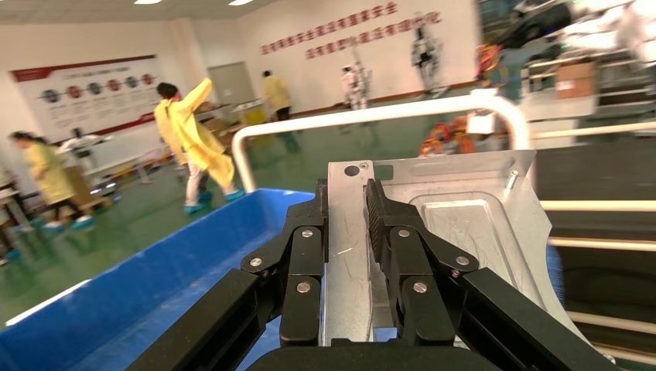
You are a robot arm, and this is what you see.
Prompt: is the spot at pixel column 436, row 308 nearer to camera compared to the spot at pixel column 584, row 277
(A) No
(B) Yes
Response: B

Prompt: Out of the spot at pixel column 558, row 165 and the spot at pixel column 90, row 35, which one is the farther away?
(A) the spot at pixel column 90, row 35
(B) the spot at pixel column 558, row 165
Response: A

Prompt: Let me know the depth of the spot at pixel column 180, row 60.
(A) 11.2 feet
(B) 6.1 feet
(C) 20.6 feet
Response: C

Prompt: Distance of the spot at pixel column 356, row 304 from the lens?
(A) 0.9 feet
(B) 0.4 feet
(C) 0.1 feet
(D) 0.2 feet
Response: B

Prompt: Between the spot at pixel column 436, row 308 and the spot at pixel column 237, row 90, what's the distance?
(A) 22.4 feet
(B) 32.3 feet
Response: A

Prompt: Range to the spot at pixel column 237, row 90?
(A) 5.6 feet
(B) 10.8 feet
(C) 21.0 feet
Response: C

